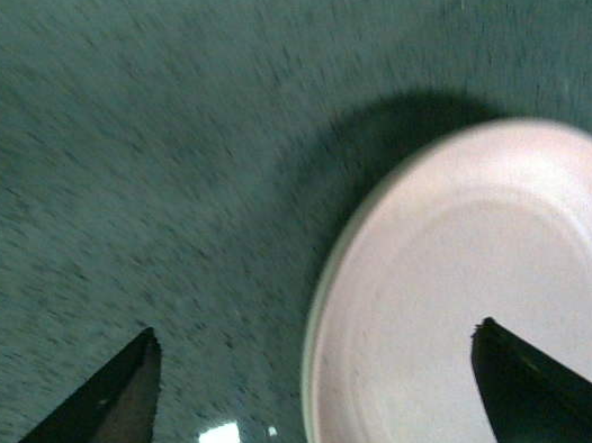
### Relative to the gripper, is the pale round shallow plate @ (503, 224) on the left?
No

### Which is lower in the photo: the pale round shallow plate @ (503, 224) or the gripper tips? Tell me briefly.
The gripper tips are lower in the photo.

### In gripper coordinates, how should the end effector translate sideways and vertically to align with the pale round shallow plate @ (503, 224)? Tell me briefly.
Shift 111 millimeters right and 36 millimeters down.

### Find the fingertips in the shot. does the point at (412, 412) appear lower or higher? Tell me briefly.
The point at (412, 412) is lower in the shot.

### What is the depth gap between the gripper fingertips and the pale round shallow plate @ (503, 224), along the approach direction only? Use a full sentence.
To be level with the pale round shallow plate @ (503, 224), the gripper must still advance 127 millimeters.

